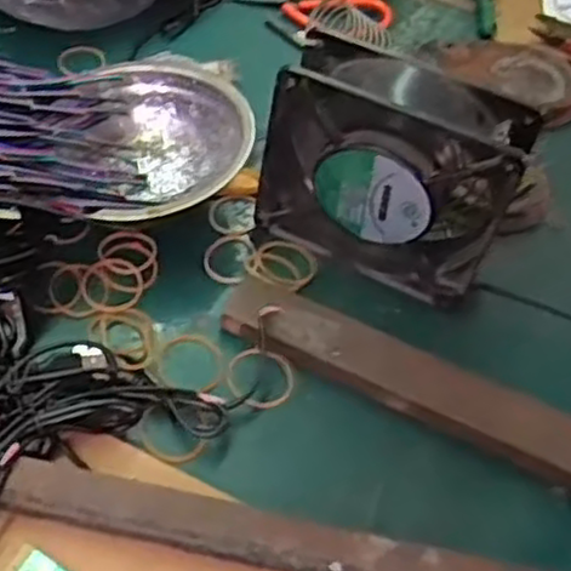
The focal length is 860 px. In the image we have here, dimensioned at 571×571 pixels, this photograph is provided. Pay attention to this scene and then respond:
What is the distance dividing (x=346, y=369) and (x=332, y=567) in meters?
0.097

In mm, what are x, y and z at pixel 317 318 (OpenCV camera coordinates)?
(15, 16, 442)

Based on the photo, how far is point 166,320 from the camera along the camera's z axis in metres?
0.444

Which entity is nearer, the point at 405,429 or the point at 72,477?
the point at 72,477

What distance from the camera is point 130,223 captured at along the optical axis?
1.401 feet

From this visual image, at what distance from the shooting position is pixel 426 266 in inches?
18.00

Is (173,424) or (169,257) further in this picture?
(169,257)

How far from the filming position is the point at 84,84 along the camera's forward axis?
0.489 metres

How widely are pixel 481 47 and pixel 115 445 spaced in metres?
0.377

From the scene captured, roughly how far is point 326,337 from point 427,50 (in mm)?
259

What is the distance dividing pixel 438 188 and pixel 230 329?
0.407 ft

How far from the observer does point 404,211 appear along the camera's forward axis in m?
0.429

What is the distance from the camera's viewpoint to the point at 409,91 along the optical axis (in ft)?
1.368

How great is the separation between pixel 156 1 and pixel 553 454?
395mm

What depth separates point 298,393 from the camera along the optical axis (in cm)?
42.4

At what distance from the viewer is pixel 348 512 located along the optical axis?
401mm

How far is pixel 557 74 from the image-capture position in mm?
596

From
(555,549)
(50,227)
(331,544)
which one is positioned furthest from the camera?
(50,227)

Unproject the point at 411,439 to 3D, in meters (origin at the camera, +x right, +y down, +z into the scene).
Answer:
(0.058, 0.071, 0.421)

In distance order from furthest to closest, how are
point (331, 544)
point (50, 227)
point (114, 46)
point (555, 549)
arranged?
point (114, 46)
point (50, 227)
point (555, 549)
point (331, 544)

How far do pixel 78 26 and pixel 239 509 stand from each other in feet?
1.115

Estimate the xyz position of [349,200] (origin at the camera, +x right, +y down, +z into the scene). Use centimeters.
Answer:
(3.2, -4.4, 43.8)

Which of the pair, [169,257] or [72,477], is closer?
[72,477]
